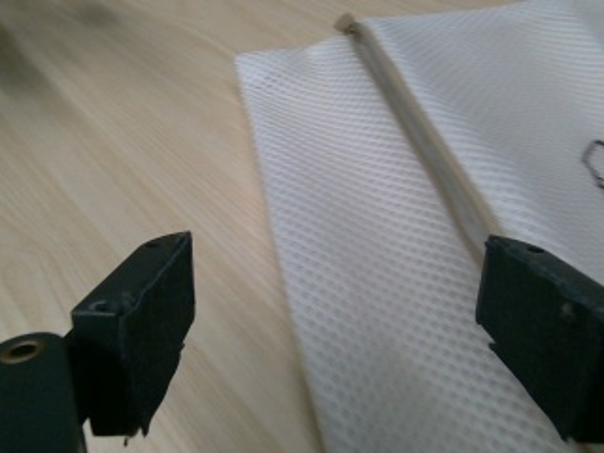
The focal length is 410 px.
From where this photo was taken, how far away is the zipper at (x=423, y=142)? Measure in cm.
16.5 cm, roughly.
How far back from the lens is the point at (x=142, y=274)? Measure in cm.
Somewhere near 7.5 cm.
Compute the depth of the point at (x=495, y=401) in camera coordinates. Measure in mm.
It's roughly 122 mm from the lens.
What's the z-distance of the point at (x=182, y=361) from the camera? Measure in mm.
Approximately 137 mm.
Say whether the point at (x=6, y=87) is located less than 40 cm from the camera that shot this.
Yes
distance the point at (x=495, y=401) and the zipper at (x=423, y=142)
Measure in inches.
Estimated: 3.8 in.
